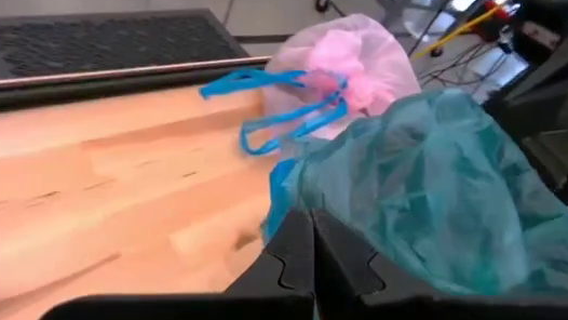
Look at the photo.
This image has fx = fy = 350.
<question>Quick one: point x=258, y=17 or point x=410, y=289, which is farther out from the camera?</question>
<answer>point x=258, y=17</answer>
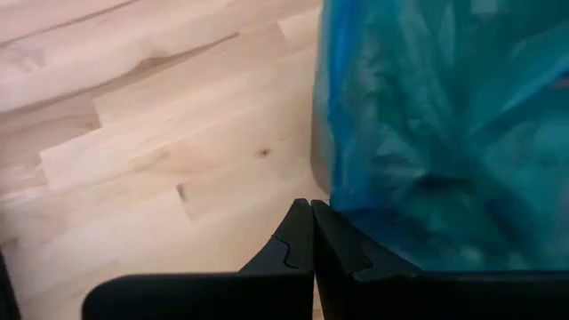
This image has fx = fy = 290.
<question>Quick one: point x=66, y=79 or point x=338, y=265, which is farther out from the camera?</question>
<answer>point x=66, y=79</answer>
